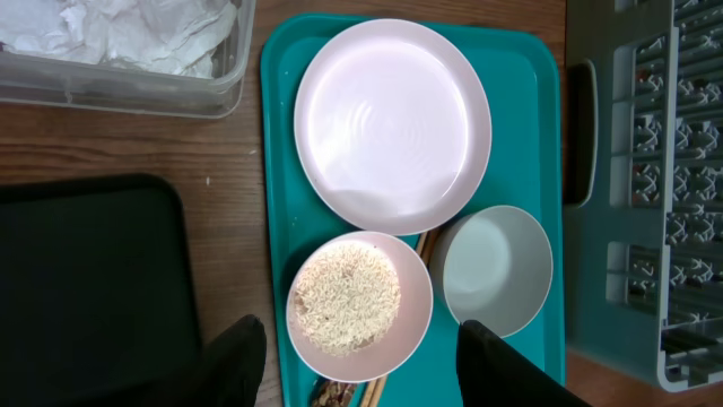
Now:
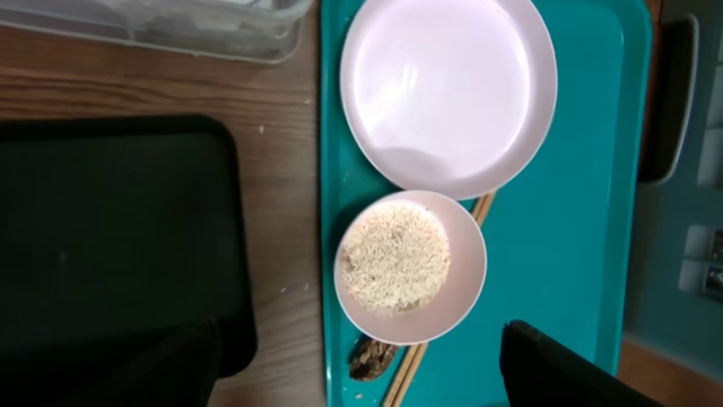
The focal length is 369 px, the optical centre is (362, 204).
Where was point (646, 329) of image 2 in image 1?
[585, 340]
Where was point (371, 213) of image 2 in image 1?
[320, 254]
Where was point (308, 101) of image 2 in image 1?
[253, 151]
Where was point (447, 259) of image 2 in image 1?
[398, 292]
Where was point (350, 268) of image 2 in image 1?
[304, 310]
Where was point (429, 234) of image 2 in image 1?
[379, 270]
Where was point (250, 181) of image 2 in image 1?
[198, 232]
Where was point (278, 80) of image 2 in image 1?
[222, 133]
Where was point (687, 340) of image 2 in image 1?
[618, 347]
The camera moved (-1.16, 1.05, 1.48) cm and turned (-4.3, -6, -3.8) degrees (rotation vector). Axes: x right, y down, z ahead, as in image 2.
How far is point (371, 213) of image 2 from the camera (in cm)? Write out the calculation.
Match in image 1: (320, 254)
Lens distortion: small
Without the rotation = (320, 254) rotated by (4.3, 6, 3.8) degrees = (357, 224)
Parallax in x = 357 - 371 = -14 px
Pixels from centre = 357 - 362 = -5 px
Depth = (focal length · move right - pixels from centre · move ahead) / parallax = (369 · (-1.16) - (-5) · 1.48) / (-14) = (-428.04 - (-7.4)) / (-14) = -420.64 / (-14) = 30.0 cm
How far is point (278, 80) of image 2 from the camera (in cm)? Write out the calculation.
Match in image 1: (222, 133)
Lens distortion: small
Without the rotation = (222, 133) rotated by (4.3, 6, 3.8) degrees = (268, 99)
Parallax in y = 99 - 80 = 19 px
Pixels from centre = 99 - 204 = -105 px
Depth = (focal length · move down - pixels from centre · move ahead) / parallax = (369 · 1.05 - (-105) · 1.48) / 19 = (387.45 - (-155.4)) / 19 = 542.85 / 19 = 28.6 cm
